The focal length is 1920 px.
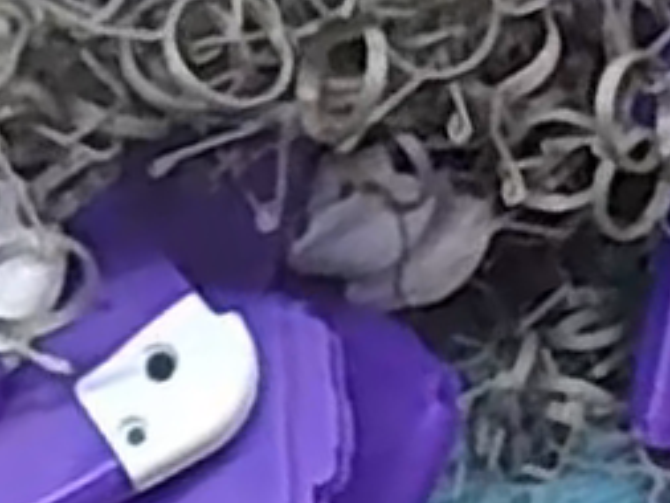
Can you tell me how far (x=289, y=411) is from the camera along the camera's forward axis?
307mm

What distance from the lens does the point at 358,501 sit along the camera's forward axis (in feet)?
1.09

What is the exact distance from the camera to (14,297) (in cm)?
29.4

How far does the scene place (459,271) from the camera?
35.0cm

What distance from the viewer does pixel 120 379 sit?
0.30m

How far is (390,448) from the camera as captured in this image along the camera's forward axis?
0.33m

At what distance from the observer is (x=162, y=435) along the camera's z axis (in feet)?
0.98

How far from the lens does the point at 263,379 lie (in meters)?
0.31

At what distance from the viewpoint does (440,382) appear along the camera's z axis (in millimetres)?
332
